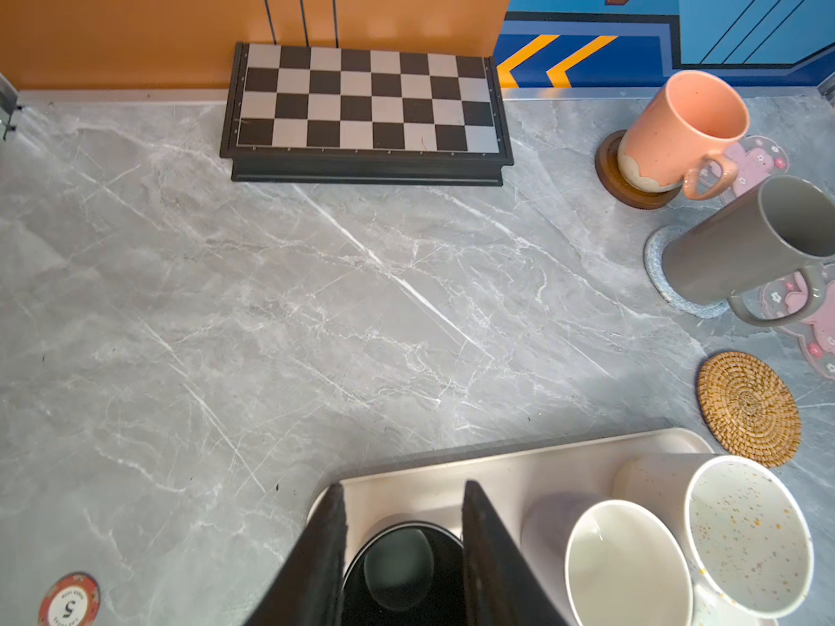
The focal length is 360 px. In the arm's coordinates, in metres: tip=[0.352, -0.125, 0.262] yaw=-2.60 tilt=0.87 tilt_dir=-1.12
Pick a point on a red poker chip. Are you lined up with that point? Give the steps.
Red poker chip: pixel (70, 604)
Where the gripper would land, going straight down: (372, 474)
Gap right in the image ~ -0.224 m
Gap up in the image ~ -0.082 m
Image right, in the arm's axes = (cos(yaw), sin(yaw)) = (cos(-2.60), sin(-2.60)) = (-0.857, -0.516)
Image up, in the arm's axes = (-sin(yaw), cos(yaw)) = (0.516, -0.857)
Move = gap right * image right + gap up * image up = -0.224 * (-0.857, -0.516) + (-0.082) * (0.516, -0.857) = (0.150, 0.186) m
New position = tip + move = (0.352, -0.125) + (0.150, 0.186) = (0.502, 0.061) m
Length of the move = sqrt(0.150**2 + 0.186**2) = 0.239 m
Lined up (within 0.02 m)? 0.239 >= 0.02, so no
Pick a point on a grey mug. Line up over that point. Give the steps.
Grey mug: pixel (771, 252)
Where the gripper would land, going straight down: (372, 474)
Gap right in the image ~ 0.335 m
Gap up in the image ~ 0.163 m
Image right, in the arm's axes = (cos(yaw), sin(yaw)) = (cos(-2.60), sin(-2.60)) = (-0.857, -0.516)
Image up, in the arm's axes = (-sin(yaw), cos(yaw)) = (0.516, -0.857)
Move = gap right * image right + gap up * image up = 0.335 * (-0.857, -0.516) + 0.163 * (0.516, -0.857) = (-0.203, -0.313) m
New position = tip + move = (0.352, -0.125) + (-0.203, -0.313) = (0.149, -0.438) m
Length of the move = sqrt((-0.203)**2 + (-0.313)**2) = 0.373 m
Lined up already (within 0.02 m)? 0.373 >= 0.02, so no
